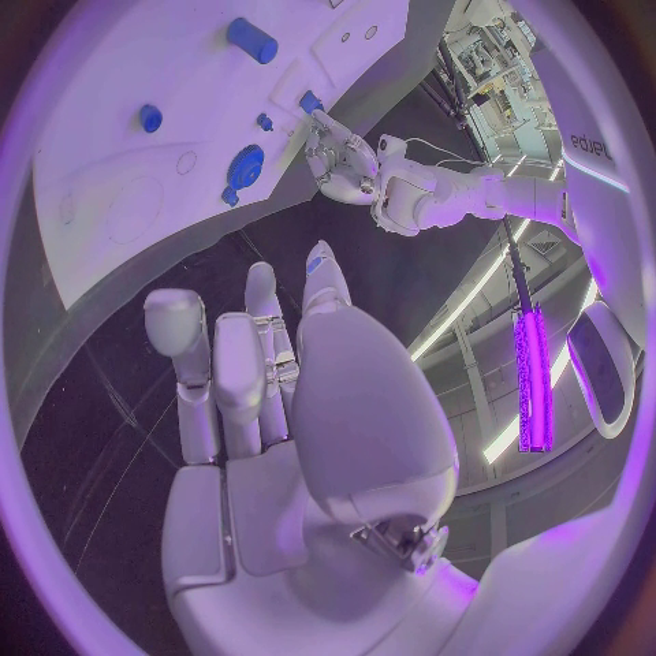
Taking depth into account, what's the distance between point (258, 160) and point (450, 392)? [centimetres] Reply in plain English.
Going straight from point (258, 160) to point (450, 392) covers 299.4 centimetres.
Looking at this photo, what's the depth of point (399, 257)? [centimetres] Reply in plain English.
As far as I can tell, point (399, 257) is 97.2 centimetres from the camera.
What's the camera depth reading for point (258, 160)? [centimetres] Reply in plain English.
From where the picture was taken, point (258, 160) is about 21.0 centimetres away.
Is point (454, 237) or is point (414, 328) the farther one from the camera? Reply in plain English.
Of point (454, 237) and point (414, 328), the one farther from the camera is point (414, 328).
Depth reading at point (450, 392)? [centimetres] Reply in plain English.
The estimated depth of point (450, 392) from the camera is 224.7 centimetres.
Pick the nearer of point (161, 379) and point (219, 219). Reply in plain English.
Of point (161, 379) and point (219, 219), the one in front from the camera's view is point (219, 219).
